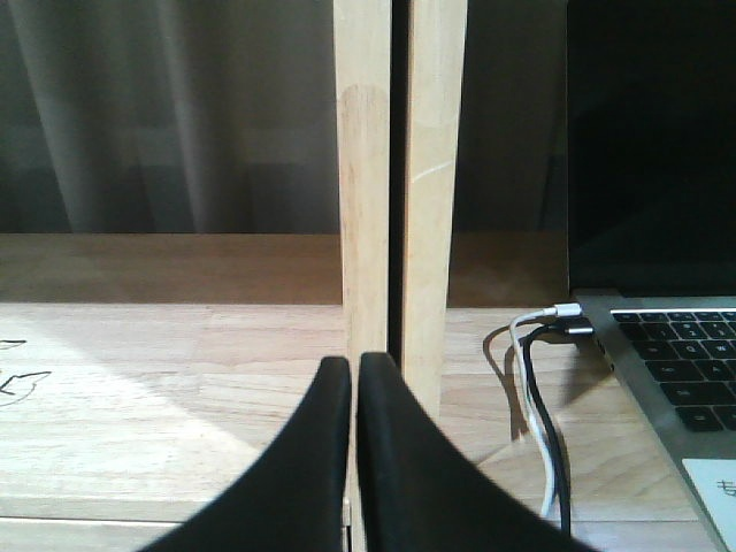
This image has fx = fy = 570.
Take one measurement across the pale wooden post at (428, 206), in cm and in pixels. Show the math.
Actual size ≈ 1.7 cm
Endpoints: (406, 206), (451, 208)
Size in the image = sqrt((451 - 406)^2 + (208 - 206)^2) = 45 px
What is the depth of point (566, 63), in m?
0.41
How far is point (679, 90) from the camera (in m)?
0.41
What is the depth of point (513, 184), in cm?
60.1
